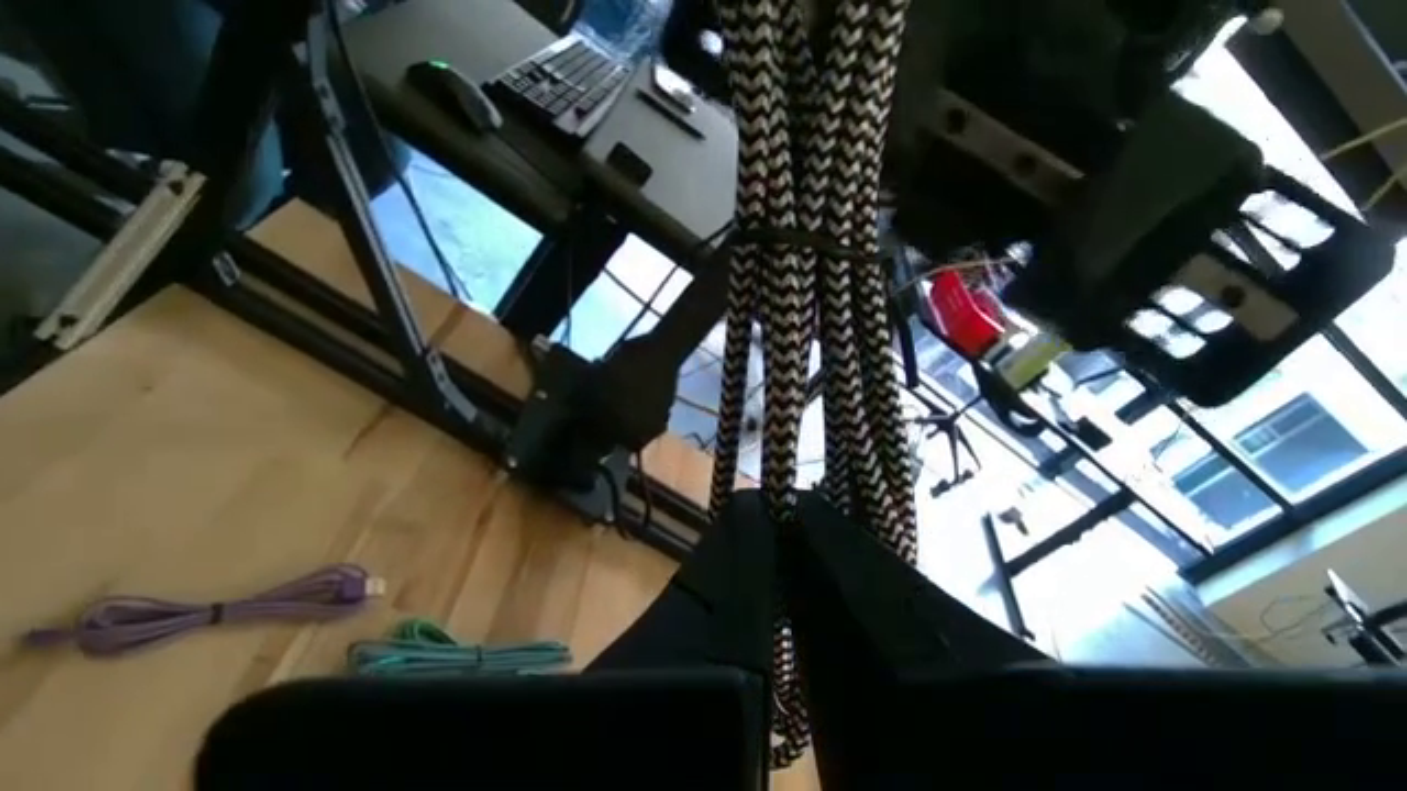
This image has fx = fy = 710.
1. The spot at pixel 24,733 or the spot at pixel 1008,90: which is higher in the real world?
spot at pixel 1008,90
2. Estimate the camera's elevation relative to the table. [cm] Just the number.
49.7
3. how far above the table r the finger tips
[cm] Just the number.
43.8
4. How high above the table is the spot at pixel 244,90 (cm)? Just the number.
18.9
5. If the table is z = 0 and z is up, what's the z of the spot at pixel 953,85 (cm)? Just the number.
49.4
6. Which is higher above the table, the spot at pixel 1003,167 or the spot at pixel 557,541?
spot at pixel 1003,167
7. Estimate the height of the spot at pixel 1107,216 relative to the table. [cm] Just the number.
49.8
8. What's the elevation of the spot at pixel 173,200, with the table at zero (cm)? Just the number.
8.6
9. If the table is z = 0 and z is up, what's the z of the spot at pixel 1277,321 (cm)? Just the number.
50.8
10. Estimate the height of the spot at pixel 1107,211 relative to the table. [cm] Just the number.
49.8
